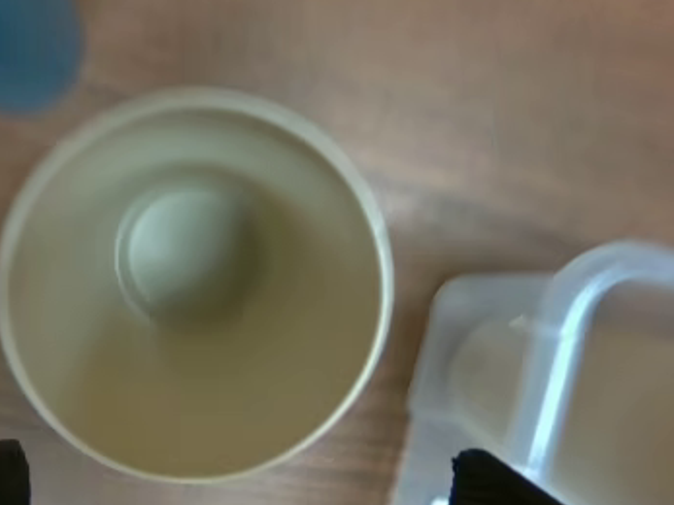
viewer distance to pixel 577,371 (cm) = 21
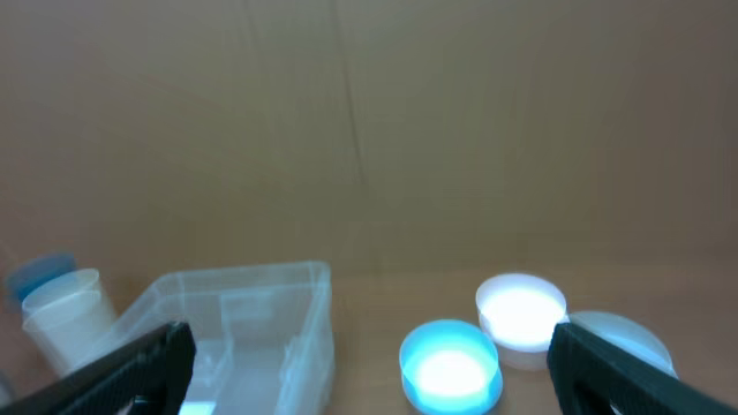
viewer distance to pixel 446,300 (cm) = 64
